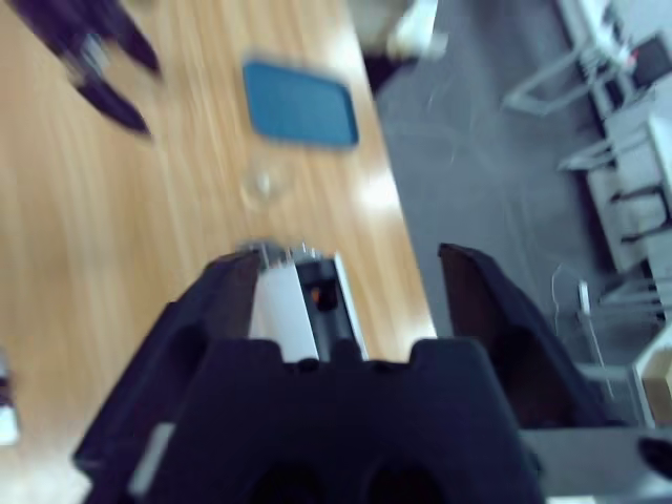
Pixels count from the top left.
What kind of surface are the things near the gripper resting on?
They are on a table with a light brown wood-grain top.
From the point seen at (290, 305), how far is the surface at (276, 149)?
0.38 m.
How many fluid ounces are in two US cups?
There are 16 US fluid ounces in two US cups.
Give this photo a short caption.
Robot gripper above a wooden table
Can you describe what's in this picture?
A dark gripper reaches over a wood-grain table holding a blue tray, a small clear item and a white and black object, with a grey floor and white equipment off to the right.
